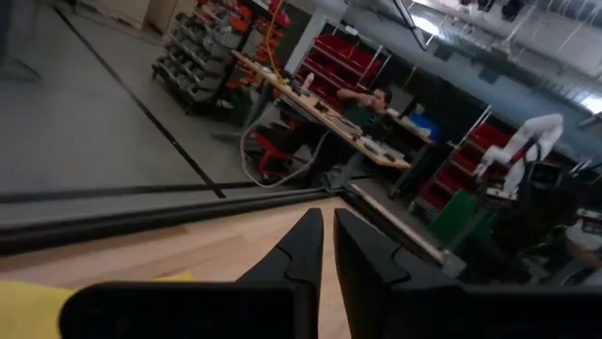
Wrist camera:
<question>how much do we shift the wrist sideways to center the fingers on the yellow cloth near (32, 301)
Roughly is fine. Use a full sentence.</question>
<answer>The side-to-side move that centers the gripper on the yellow cloth near (32, 301) is 205 mm left.</answer>
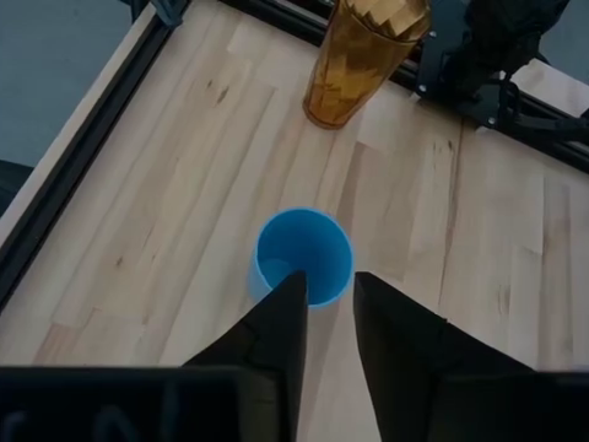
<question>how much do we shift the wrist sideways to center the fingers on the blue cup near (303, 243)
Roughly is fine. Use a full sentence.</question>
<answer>The side-to-side move that centers the gripper on the blue cup near (303, 243) is 8 mm left.</answer>
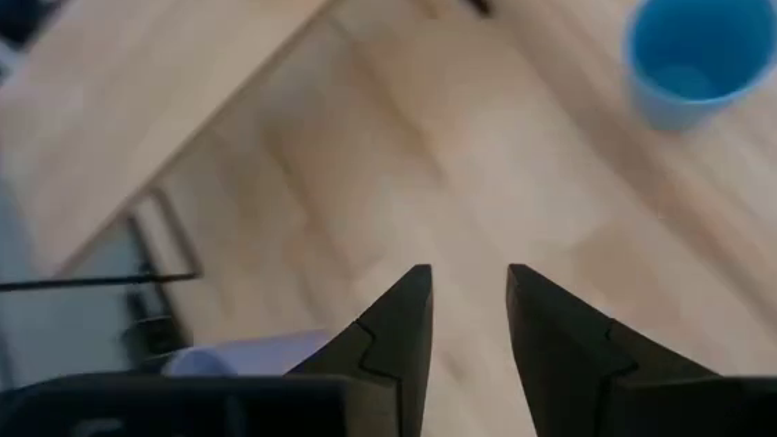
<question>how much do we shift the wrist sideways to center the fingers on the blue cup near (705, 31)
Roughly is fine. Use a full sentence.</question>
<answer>The side-to-side move that centers the gripper on the blue cup near (705, 31) is 171 mm right.</answer>
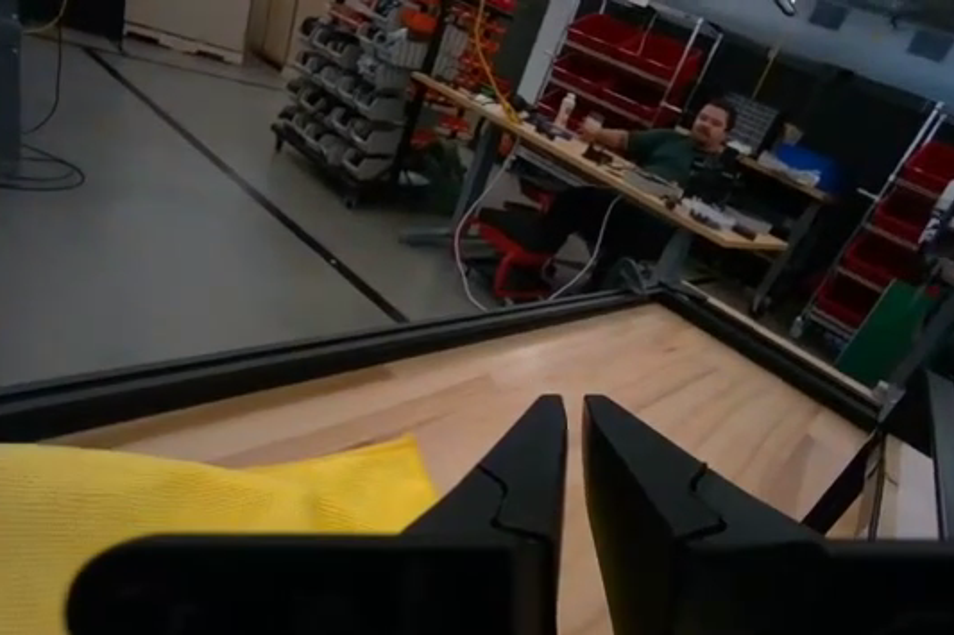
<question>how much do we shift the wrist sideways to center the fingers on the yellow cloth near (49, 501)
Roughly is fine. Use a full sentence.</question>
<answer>The side-to-side move that centers the gripper on the yellow cloth near (49, 501) is 183 mm left.</answer>
